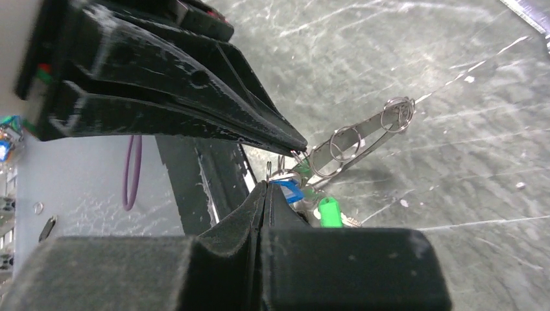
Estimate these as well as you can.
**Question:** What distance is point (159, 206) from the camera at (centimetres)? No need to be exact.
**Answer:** 40 centimetres

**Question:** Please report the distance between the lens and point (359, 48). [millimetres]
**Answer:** 343 millimetres

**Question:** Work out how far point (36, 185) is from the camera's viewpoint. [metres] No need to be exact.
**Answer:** 0.55 metres

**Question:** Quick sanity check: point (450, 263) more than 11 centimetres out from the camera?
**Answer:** yes

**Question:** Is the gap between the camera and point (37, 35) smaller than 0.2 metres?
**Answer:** yes

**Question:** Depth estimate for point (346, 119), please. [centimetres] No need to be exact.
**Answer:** 32 centimetres

